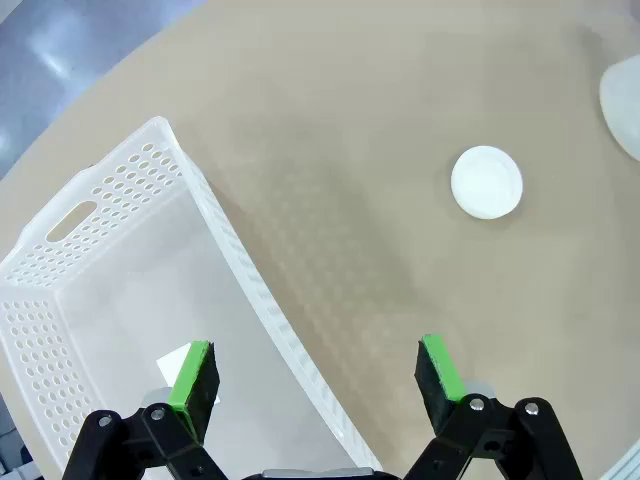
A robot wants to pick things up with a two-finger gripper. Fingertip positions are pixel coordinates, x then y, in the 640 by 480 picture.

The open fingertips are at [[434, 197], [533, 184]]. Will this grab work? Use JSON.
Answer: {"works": true}

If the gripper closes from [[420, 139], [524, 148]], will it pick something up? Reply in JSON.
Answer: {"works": false, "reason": "slips"}

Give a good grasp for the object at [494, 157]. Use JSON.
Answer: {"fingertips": [[452, 145], [516, 223]]}

